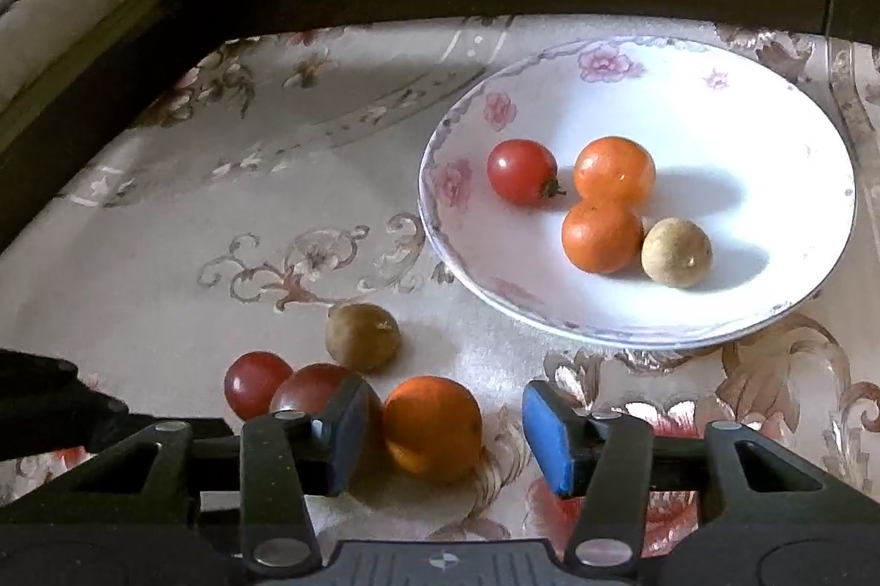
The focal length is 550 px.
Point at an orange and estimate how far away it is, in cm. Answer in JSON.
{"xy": [429, 416], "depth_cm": 16.3}
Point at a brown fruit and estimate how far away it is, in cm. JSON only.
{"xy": [363, 339], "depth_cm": 20.5}
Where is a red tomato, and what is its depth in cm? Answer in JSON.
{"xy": [524, 173], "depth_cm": 22.7}
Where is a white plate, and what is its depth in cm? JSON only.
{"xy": [754, 163], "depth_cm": 22.0}
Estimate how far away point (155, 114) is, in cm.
39.0
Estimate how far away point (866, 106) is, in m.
0.237
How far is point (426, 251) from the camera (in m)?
0.250
